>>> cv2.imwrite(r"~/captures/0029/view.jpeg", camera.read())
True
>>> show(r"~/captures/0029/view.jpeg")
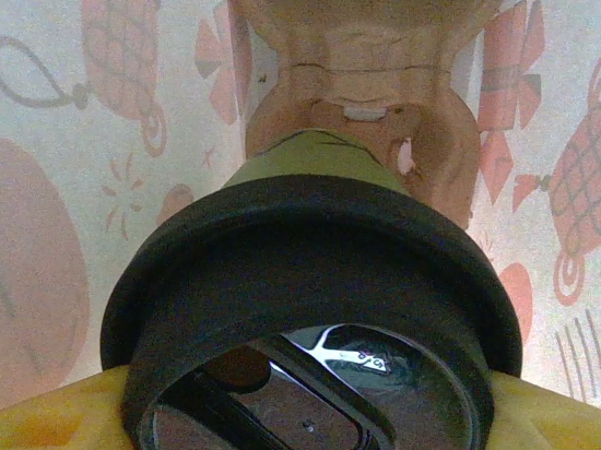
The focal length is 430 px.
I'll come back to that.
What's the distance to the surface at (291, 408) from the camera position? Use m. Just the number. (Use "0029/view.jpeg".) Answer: 0.076
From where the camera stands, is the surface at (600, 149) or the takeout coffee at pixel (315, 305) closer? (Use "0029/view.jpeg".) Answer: takeout coffee at pixel (315, 305)
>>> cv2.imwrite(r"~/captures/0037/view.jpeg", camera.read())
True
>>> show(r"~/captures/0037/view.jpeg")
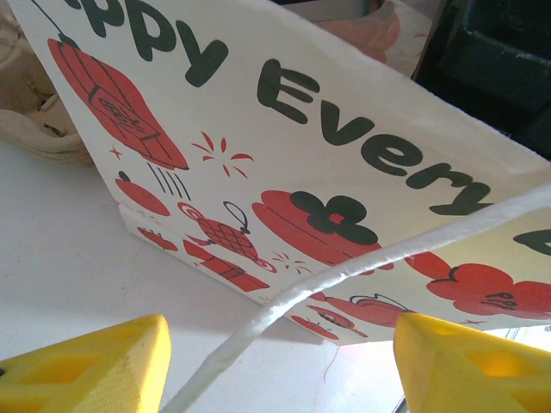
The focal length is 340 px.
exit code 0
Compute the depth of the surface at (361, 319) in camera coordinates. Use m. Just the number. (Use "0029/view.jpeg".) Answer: 0.062
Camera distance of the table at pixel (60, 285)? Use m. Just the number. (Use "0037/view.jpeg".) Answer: 0.268
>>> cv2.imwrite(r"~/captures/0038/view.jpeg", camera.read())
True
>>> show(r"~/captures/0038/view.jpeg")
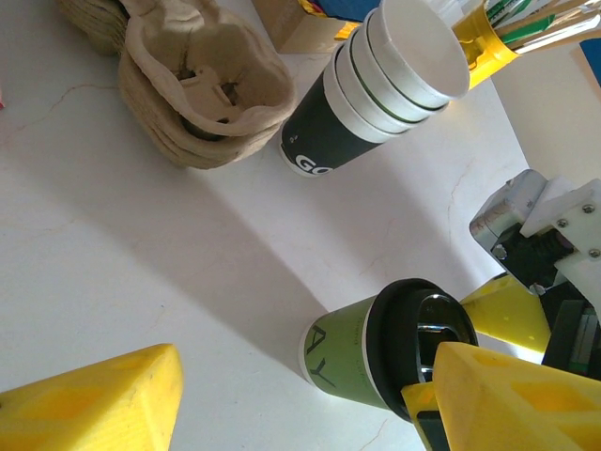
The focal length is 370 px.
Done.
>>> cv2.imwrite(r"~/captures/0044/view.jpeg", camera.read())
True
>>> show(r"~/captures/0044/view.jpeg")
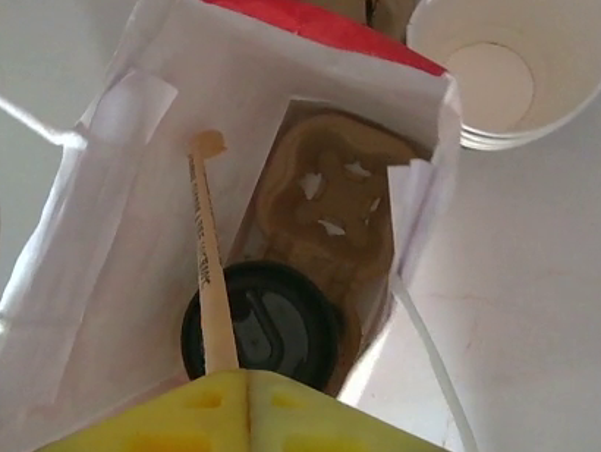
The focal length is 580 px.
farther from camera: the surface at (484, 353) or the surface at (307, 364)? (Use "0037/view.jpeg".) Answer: surface at (307, 364)
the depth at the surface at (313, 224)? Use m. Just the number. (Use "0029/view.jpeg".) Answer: 0.073
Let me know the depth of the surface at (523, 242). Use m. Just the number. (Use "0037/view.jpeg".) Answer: 0.086
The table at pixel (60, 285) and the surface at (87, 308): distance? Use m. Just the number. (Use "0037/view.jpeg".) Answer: 0.029
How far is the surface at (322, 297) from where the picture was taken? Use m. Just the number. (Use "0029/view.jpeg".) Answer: 0.062
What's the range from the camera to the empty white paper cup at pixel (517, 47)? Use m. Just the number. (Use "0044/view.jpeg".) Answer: 0.357
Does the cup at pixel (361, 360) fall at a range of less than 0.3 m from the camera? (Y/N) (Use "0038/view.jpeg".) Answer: Y
